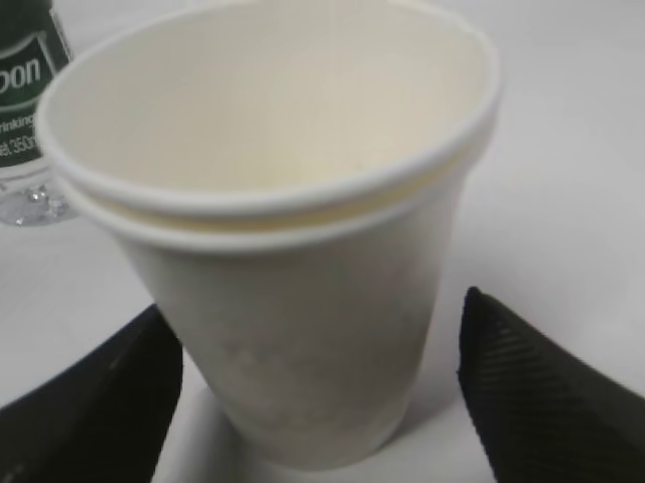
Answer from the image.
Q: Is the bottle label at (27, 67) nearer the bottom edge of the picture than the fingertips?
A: No.
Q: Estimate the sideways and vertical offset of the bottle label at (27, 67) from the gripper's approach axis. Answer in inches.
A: Move 3.3 inches left and 2.1 inches up.
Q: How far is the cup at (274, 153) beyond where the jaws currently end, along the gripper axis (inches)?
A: Close to 1.0 inches.
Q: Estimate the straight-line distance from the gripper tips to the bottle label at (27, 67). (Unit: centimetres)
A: The gap is 11.3 centimetres.
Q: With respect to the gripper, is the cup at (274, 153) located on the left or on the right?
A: Left, judging by the image.
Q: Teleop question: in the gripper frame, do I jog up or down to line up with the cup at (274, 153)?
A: It's up.
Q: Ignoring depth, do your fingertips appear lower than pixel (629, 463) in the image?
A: No.
